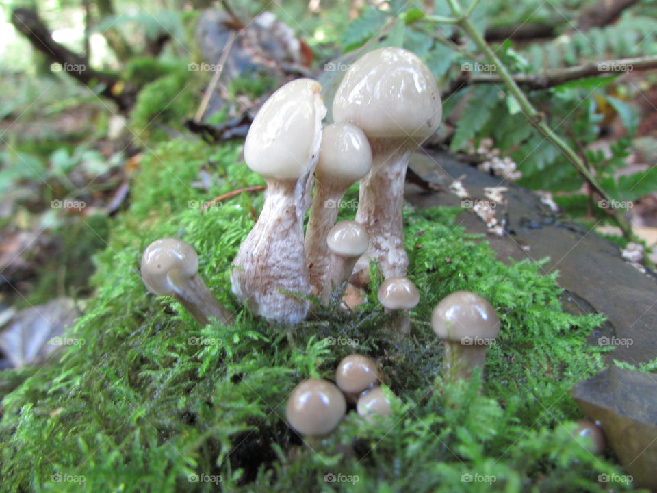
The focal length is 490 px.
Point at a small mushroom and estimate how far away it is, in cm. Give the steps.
Position in the image: (284, 202)
Edges: (269, 319), (294, 81)
Span in the image = √((294 - 269)² + (319 - 81)²) = 239 px
Physical span ≈ 5.0 cm
Depth = focal length × physical span / span in the image = 490 × 5.0 / 239 = 10.3 cm
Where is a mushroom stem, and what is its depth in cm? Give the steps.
Position in the image: (384, 208)
Edges: (366, 283), (389, 138)
Span in the image = √((389 - 366)² + (283 - 138)²) = 147 px
Physical span ≈ 3.5 cm
Depth = focal length × physical span / span in the image = 490 × 3.5 / 147 = 11.7 cm
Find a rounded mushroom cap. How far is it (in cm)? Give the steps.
Position in the image: (390, 95)
Edges: (341, 84), (441, 107)
Span in the image = √((441 - 341)² + (107 - 84)²) = 103 px
Physical span ≈ 2.1 cm
Depth = focal length × physical span / span in the image = 490 × 2.1 / 103 = 10.0 cm
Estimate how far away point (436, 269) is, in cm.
12.1
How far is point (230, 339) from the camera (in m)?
0.100
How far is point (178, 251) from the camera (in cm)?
9.1
